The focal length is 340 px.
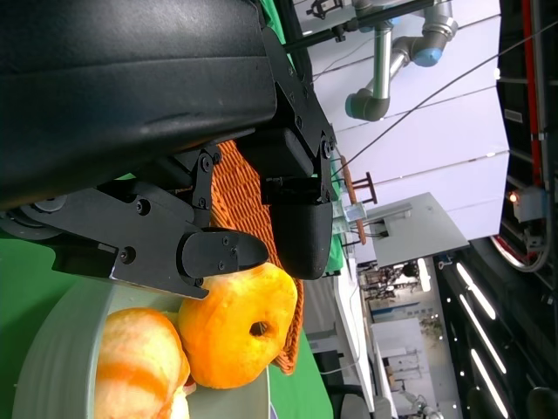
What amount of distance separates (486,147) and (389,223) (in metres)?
0.861

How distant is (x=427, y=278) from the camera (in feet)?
16.044

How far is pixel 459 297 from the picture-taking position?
5084 millimetres

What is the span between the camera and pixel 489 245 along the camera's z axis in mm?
4940

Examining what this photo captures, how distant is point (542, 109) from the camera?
3.279 metres

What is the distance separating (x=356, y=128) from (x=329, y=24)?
668 millimetres

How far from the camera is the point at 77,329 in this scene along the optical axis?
0.155m

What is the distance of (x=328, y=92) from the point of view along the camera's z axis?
1.832 meters

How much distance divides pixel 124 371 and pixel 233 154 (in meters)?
0.338

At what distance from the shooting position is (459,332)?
202.60 inches

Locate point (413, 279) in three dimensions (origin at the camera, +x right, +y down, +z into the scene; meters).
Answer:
(1.850, 1.004, 4.901)

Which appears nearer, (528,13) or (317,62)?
(317,62)

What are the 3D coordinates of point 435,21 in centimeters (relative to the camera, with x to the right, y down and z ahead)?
(64.5, -80.8, 144.8)

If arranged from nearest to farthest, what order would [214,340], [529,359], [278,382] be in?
[214,340], [278,382], [529,359]

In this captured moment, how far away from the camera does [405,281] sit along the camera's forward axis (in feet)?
16.111

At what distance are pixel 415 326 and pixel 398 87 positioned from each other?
160.95 inches

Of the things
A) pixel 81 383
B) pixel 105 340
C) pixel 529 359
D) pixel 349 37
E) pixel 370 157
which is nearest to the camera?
pixel 81 383

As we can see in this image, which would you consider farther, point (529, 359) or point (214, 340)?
point (529, 359)

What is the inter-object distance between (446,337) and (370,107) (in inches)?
192.86

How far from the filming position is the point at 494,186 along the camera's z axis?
210.2 centimetres

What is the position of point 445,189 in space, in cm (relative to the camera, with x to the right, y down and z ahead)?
(99.6, -12.5, 211.8)

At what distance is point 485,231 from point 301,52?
1.853 metres

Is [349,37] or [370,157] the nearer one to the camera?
[349,37]
